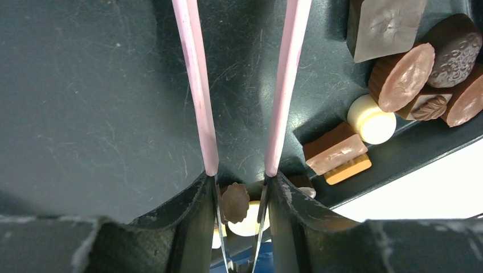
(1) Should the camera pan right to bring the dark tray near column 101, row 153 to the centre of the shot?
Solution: no
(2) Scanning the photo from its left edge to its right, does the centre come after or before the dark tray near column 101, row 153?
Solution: after
